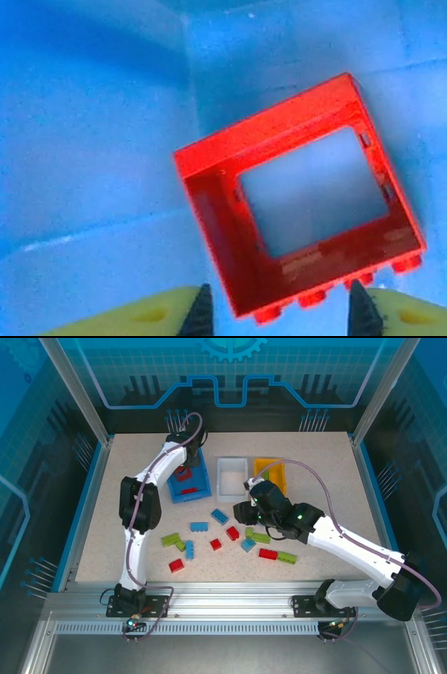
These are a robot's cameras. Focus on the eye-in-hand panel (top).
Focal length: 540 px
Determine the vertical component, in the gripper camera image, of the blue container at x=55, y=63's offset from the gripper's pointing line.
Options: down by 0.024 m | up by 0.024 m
up by 0.024 m
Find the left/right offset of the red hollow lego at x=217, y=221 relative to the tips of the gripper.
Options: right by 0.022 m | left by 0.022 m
left by 0.022 m
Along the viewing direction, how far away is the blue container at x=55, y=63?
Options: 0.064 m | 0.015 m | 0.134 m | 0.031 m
0.134 m
